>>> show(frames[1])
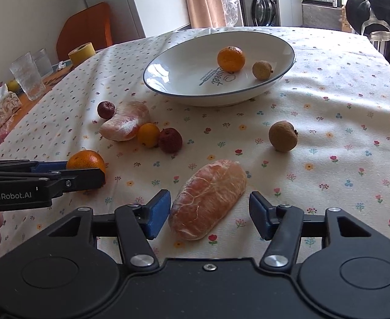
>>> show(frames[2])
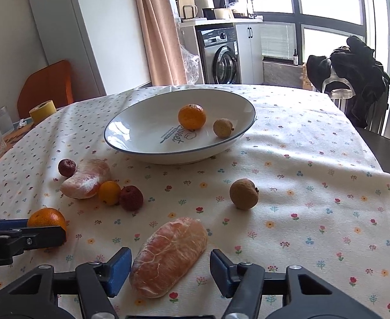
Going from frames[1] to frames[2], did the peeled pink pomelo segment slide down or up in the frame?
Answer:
down
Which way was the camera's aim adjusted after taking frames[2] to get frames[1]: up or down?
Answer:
down
